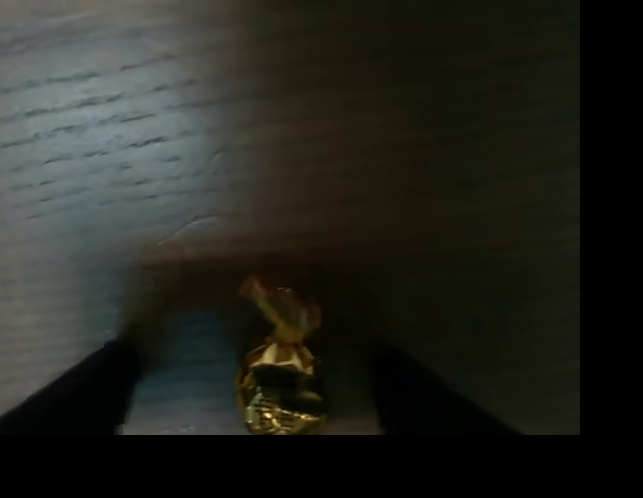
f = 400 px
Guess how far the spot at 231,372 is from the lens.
~10.0cm

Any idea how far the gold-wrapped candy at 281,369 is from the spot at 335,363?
~2.1cm

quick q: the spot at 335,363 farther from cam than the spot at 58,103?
yes

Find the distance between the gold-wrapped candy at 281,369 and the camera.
~8.7cm

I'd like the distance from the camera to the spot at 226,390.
~10.2cm

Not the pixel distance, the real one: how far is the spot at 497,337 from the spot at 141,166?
~9.7cm

